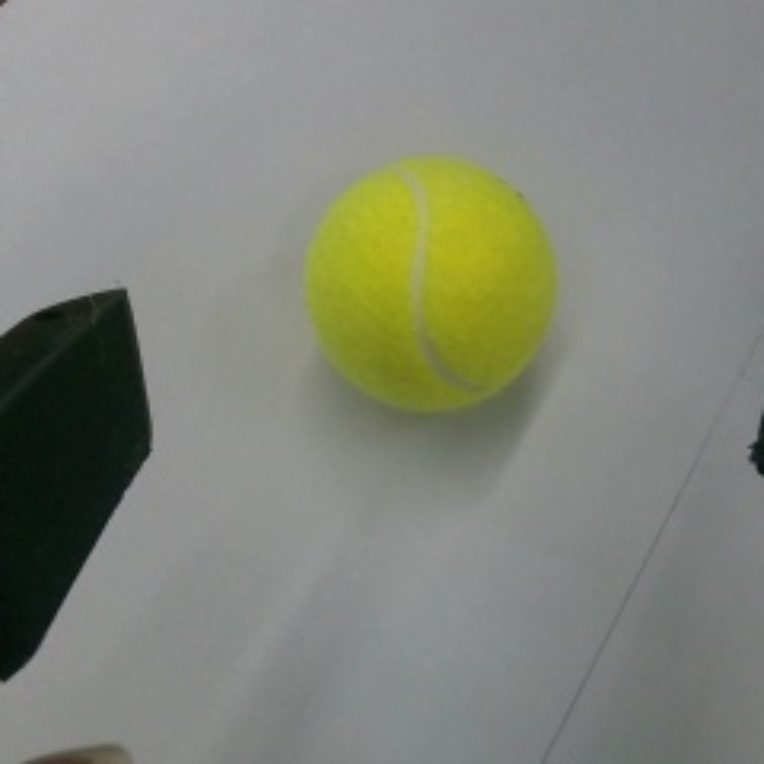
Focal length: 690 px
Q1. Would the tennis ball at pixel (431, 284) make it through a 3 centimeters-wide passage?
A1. No.

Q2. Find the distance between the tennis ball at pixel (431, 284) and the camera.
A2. About 15.5 centimeters from the camera.

